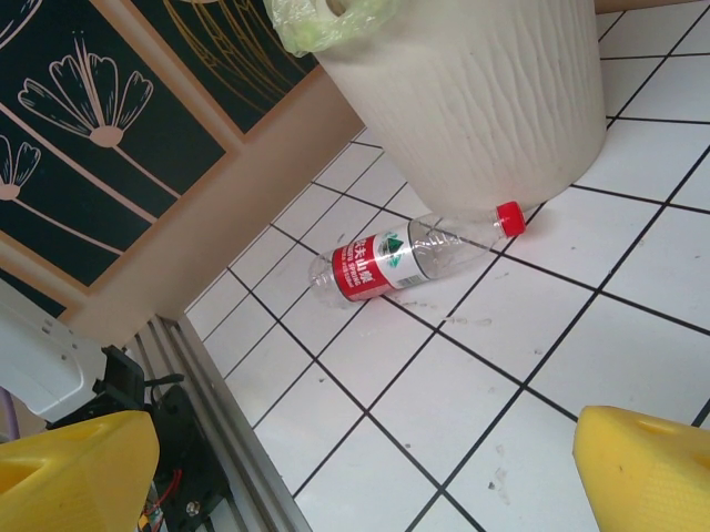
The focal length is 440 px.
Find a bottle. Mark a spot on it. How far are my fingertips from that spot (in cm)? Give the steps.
Where the fingertips would meet: pixel (364, 432), depth ≈ 9.3 cm
Bottle: pixel (411, 255), depth ≈ 42.3 cm
Ahead = object depth - fingertip depth = 42.3 - 9.3 = 33.0 cm
Right of the fingertips ≈ 5.2 cm
Down from the fingertips ≈ -4.9 cm
Straight-line distance = sqrt(ahead^2 + right^2 + down^2) = sqrt(33.0^2 + 5.2^2 + (-4.9)^2) = 33.8 cm
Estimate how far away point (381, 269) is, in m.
0.435
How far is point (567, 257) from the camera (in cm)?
38.8
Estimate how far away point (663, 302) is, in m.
0.321
